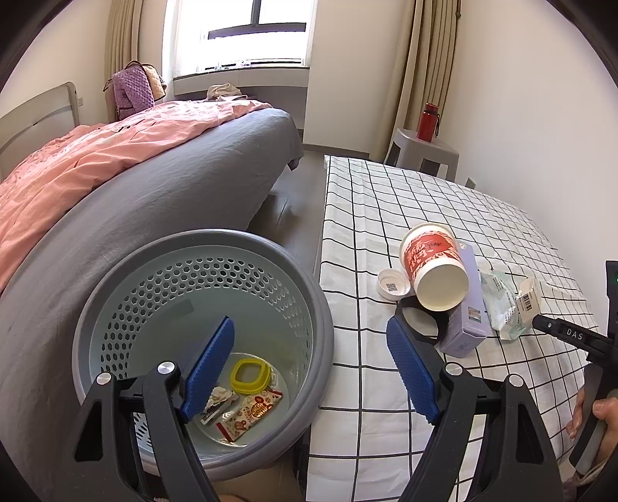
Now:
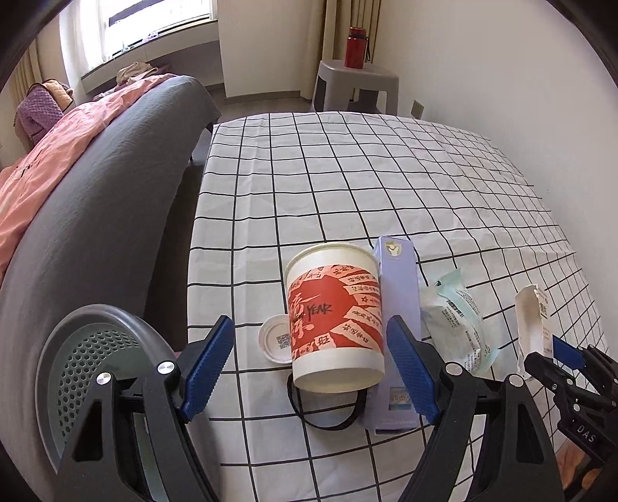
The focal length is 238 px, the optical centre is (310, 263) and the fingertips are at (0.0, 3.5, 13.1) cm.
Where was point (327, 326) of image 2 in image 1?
[441, 250]
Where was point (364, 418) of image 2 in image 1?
[447, 336]
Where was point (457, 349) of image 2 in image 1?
[500, 307]
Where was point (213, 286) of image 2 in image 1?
[342, 245]
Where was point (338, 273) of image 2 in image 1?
[441, 234]
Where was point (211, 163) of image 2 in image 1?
[333, 177]
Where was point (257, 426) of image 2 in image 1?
[370, 337]
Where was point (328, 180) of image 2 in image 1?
[413, 212]
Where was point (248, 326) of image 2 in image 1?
[367, 272]
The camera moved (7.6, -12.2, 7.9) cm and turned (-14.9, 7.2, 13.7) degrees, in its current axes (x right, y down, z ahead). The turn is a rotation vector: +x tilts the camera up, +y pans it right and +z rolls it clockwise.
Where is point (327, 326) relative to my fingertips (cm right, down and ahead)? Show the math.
In image 1: (441, 250)
Lens distortion: noticeable, but triangulation still works here
With the camera's turn undone = (441, 250) rotated by (14.9, -7.2, -13.7) degrees = (397, 161)
Disparity in y = 161 - 326 = -165 px
Pixels from centre = 161 - 263 = -102 px
Depth = (focal length * move down - pixels from centre * move ahead) / disparity = (238 * (-12.2) - (-102) * 7.9) / (-165) = (-2903.6 - (-805.8)) / (-165) = -2097.8 / (-165) = 12.7 cm
Right of the camera = (x - centre x) * depth / focal length = (327 - 310) * 12.7 / 238 = 0.9 cm
Down from the camera = (y - centre y) * depth / focal length = (326 - 263) * 12.7 / 238 = 3.4 cm
From the fingertips = (right, down, depth) - fingertips = (0.9, 3.4, 12.7) - (0.0, 3.5, 13.1) = (0.9, -0.1, -0.4) cm
If I closed now, would that point be between the fingertips? yes
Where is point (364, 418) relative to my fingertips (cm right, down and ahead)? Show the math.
In image 1: (447, 336)
Lens distortion: too large to triangulate
Depth by eye ~ 13.8 cm
Right of the camera ~ 3.8 cm
Down from the camera ~ 10.9 cm
From the fingertips = (right, down, depth) - fingertips = (3.8, 10.9, 13.8) - (0.0, 3.5, 13.1) = (3.8, 7.4, 0.7) cm
If I closed now, would that point be between the fingertips? no
